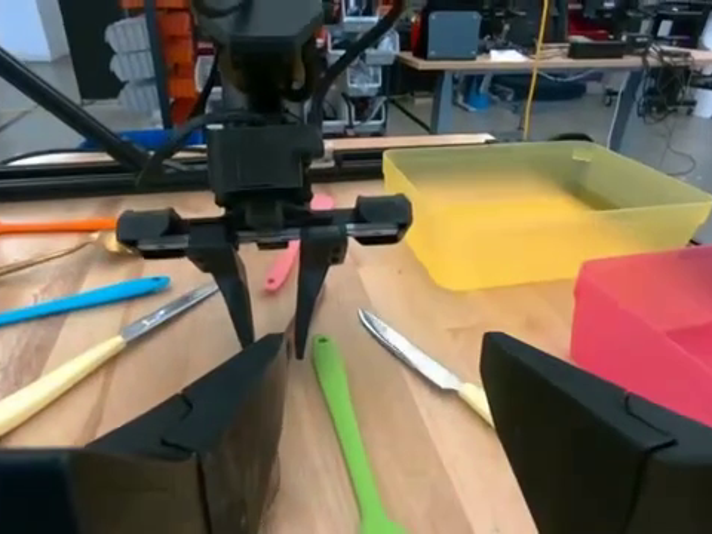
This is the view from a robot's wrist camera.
**Camera-to-green spatula at column 346, row 430 range (meters)?**
0.271 metres

**Would the surface at column 475, row 424 be more than 0.2 metres from the camera in this shot? Yes or no?**
yes

**Please compare the surface at column 484, row 244 and the surface at column 509, row 25 and say which is nearer to the camera.**
the surface at column 484, row 244

**Find the distance between the surface at column 346, row 28 and the camera. [meters]**
1.985 metres

**Work out how far the surface at column 711, row 149 is from the camera's viewpoint. [meters]**
3.602 metres

**Depth to the surface at column 539, row 420, please. [meters]**
0.082 metres

**how far the surface at column 135, row 74 from the green spatula at column 346, row 430
[meters]**
2.605 metres

